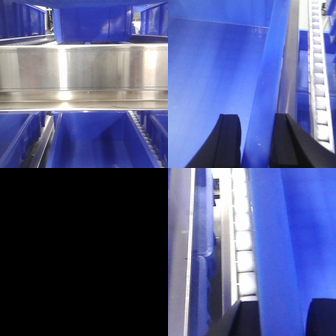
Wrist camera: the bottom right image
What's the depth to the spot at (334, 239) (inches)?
11.4
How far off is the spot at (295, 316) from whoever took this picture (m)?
0.099
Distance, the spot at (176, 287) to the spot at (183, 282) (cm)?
1.1
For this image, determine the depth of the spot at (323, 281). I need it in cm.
27.4
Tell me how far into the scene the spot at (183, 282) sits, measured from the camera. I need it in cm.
36.9
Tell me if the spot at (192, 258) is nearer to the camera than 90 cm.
yes
